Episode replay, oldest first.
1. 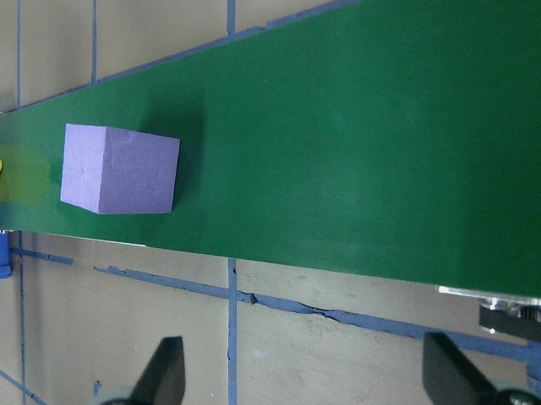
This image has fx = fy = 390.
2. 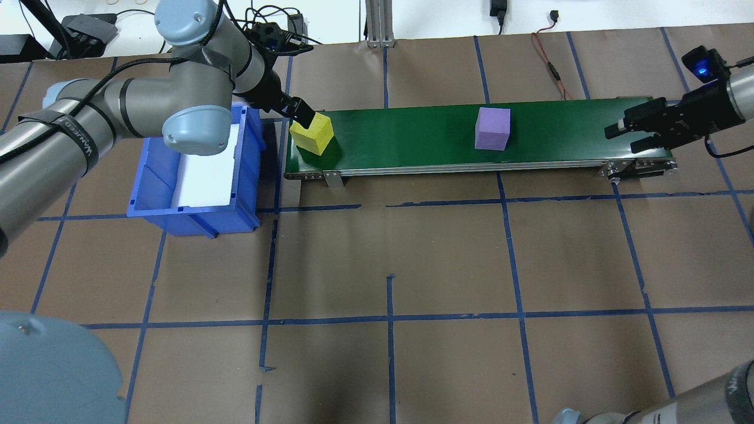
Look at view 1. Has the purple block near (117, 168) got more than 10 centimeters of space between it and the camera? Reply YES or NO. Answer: YES
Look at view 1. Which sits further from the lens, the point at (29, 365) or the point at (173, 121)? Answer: the point at (29, 365)
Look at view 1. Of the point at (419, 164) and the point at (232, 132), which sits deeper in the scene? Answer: the point at (232, 132)
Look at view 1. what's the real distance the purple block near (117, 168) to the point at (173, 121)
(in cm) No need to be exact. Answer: 7 centimeters
